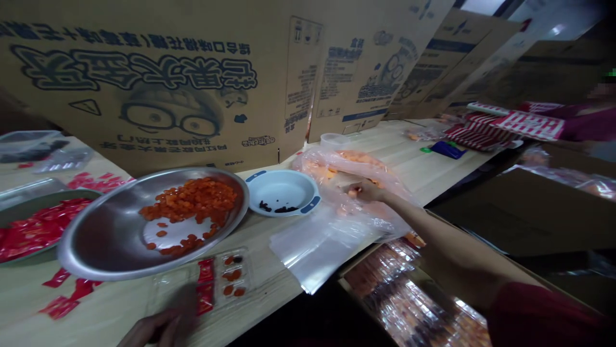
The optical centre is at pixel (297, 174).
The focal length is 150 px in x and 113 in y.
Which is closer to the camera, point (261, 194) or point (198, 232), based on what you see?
point (198, 232)

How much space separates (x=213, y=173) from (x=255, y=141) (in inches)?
7.71

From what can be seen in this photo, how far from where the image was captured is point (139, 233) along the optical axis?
40.5 centimetres

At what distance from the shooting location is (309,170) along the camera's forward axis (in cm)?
56.5

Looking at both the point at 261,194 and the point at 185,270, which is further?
the point at 261,194

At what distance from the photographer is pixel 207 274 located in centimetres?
33.3

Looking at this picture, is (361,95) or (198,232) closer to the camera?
(198,232)

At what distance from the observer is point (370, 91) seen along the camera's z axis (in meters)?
0.809

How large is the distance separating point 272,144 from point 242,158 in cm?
13.7

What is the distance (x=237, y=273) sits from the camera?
1.133ft

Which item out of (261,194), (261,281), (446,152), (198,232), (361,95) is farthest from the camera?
(446,152)

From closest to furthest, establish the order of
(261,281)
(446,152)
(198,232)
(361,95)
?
1. (261,281)
2. (198,232)
3. (361,95)
4. (446,152)

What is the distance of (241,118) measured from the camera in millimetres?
436

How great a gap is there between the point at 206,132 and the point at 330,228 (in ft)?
1.691

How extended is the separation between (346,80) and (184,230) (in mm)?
967

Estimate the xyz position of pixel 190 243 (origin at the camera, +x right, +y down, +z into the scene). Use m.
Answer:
(-0.273, 0.233, 0.387)

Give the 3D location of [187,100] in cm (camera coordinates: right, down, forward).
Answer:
(-25.3, -22.5, 35.0)

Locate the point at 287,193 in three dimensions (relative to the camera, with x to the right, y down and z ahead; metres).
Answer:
(-0.033, 0.086, 0.537)

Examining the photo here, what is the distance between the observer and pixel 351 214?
18.26 inches

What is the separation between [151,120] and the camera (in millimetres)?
354

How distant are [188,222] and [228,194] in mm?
147

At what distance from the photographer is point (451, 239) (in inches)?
10.97

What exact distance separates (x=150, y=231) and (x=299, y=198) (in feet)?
1.420
